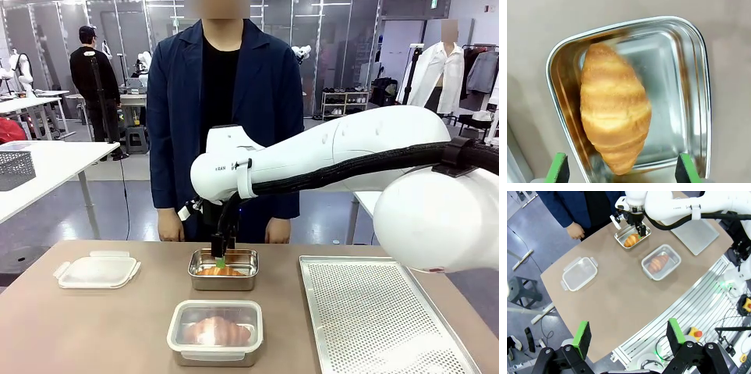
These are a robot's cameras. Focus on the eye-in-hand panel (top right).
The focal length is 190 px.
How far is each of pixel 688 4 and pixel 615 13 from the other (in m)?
0.075

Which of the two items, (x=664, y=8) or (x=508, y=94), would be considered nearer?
(x=664, y=8)

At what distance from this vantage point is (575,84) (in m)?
0.186

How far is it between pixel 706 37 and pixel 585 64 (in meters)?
0.128

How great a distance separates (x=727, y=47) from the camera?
0.633 ft

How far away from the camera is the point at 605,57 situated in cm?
16.7

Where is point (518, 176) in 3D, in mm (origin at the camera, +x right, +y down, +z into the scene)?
(-136, 104, 194)

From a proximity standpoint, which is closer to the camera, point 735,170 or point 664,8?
point 664,8

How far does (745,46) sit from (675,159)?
0.163m

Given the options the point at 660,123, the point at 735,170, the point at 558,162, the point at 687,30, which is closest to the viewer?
the point at 558,162

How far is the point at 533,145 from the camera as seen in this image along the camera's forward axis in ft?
0.762

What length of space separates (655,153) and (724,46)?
0.502 feet

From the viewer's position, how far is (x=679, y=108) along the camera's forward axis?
0.693 feet

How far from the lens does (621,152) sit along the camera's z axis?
0.182 meters

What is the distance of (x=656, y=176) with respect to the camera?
8.66 inches

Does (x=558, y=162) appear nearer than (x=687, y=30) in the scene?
Yes

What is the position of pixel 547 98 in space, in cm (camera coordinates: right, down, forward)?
(-9.5, 0.8, 21.2)

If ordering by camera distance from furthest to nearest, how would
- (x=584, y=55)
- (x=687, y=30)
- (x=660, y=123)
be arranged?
(x=660, y=123)
(x=584, y=55)
(x=687, y=30)

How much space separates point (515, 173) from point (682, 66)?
8.99 inches

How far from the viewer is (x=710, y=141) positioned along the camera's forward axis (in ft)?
0.550

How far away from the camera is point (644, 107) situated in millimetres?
176

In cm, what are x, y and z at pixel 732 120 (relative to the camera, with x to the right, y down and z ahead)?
(13.2, 3.6, 22.0)

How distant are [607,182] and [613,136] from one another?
0.266 feet
